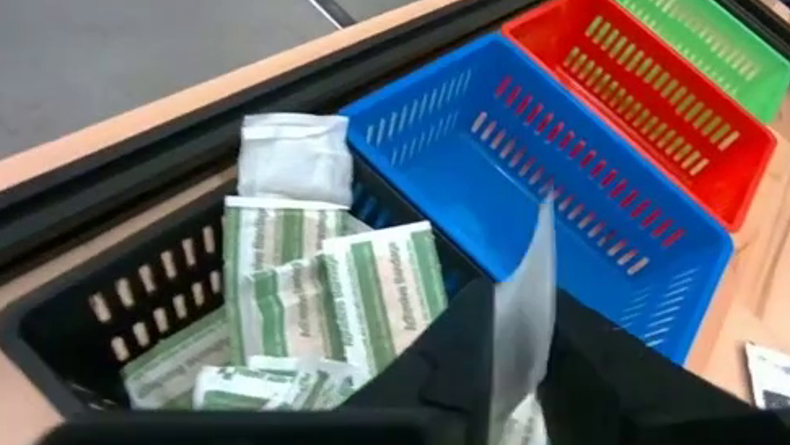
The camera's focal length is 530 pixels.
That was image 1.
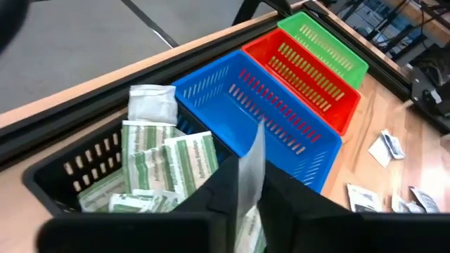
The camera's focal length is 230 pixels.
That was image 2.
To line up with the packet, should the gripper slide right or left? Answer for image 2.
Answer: Left
